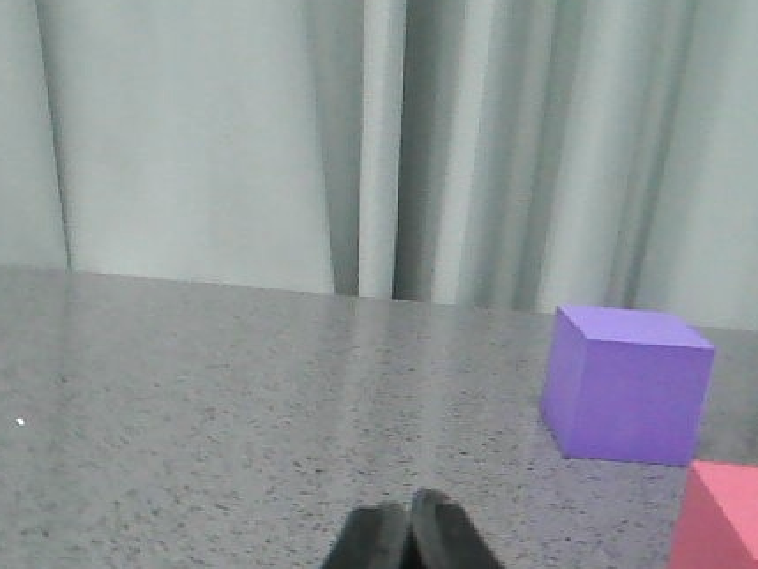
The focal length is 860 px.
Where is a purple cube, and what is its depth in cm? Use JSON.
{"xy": [628, 370], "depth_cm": 39.9}
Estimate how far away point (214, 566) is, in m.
0.295
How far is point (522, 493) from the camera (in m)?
0.371
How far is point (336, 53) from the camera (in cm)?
62.8
